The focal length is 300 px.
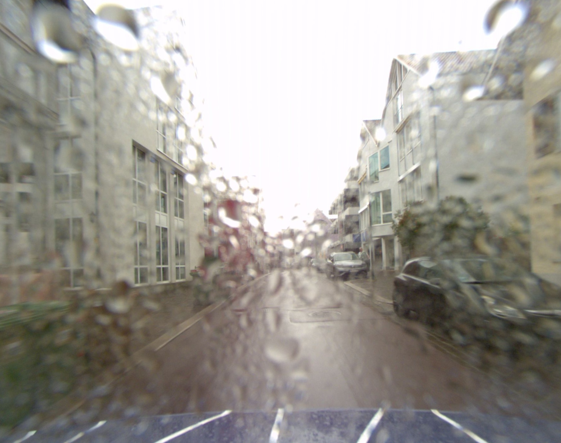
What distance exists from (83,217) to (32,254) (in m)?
5.79

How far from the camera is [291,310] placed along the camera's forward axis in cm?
869

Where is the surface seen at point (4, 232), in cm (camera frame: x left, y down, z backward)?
(422, 19, -460)

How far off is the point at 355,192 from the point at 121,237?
109 feet

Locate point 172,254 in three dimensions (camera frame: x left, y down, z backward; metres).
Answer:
(5.34, 1.69, -14.74)

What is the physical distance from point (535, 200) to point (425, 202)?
661cm

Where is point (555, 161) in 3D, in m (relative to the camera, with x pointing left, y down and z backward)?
(-7.05, -1.50, -7.89)

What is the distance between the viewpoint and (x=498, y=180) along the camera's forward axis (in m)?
17.6

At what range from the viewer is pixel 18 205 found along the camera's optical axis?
4648mm

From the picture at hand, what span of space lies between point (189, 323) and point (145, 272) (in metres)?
6.57

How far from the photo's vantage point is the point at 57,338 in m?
3.13

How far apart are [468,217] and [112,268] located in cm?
1454

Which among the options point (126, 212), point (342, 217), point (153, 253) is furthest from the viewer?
point (342, 217)

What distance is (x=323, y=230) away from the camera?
73.1 metres

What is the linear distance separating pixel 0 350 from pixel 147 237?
36.3ft

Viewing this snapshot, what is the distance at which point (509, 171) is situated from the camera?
17688mm

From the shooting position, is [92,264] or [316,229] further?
[316,229]

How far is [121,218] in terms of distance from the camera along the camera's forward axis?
11096 mm

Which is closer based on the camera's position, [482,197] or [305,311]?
[305,311]

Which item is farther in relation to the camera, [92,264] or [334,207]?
[334,207]

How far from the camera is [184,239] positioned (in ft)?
54.0

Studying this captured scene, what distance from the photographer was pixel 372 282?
14.2 metres

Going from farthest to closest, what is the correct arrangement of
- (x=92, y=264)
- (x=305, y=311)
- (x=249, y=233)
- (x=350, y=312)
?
(x=249, y=233), (x=92, y=264), (x=305, y=311), (x=350, y=312)
